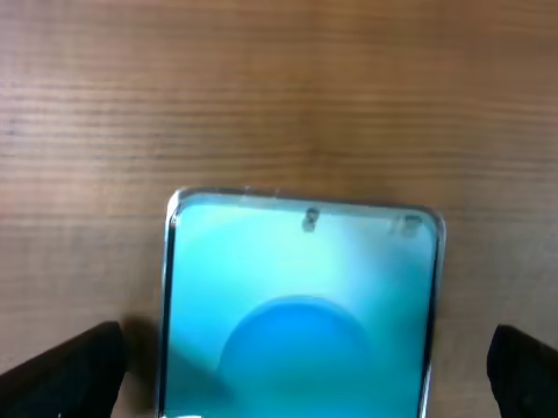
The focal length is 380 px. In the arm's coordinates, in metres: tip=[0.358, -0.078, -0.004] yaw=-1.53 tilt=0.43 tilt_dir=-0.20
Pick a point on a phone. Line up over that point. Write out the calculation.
Phone: pixel (303, 314)
Where the gripper would land: (307, 335)
Error right in the picture ~ -0.001 m
Error up in the picture ~ 0.006 m
Picture right, in the arm's axes = (cos(yaw), sin(yaw)) = (cos(-1.53), sin(-1.53)) = (0.041, -0.999)
Picture up, in the arm's axes = (-sin(yaw), cos(yaw)) = (0.999, 0.041)
Move = error right * picture right + error up * picture up = -0.001 * (0.041, -0.999) + 0.006 * (0.999, 0.041) = (0.006, 0.001) m
Goal = tip + move = (0.358, -0.078) + (0.006, 0.001) = (0.364, -0.077) m
Length of the move = sqrt(0.006**2 + 0.001**2) = 0.006 m
Already lined up (within 0.02 m)? 0.006 < 0.02, so yes
